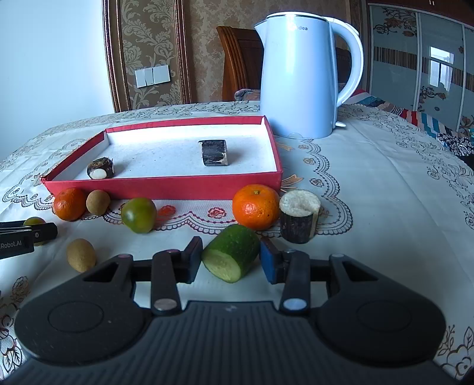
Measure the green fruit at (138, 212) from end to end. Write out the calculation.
Real size ≈ 3.2 cm
Endpoints: (138, 197), (138, 233)
Apparent size = 233 − 197 = 36 px
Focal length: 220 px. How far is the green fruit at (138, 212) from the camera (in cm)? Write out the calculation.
Distance from the camera = focal length × real size ÷ apparent size = 220 × 3.2 ÷ 36 = 19.6 cm
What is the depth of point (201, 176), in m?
0.22
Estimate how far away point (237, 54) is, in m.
1.10
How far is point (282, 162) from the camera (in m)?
0.30
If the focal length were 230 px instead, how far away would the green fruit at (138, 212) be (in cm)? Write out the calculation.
Distance from the camera = focal length × real size ÷ apparent size = 230 × 3.2 ÷ 36 = 20.4 cm
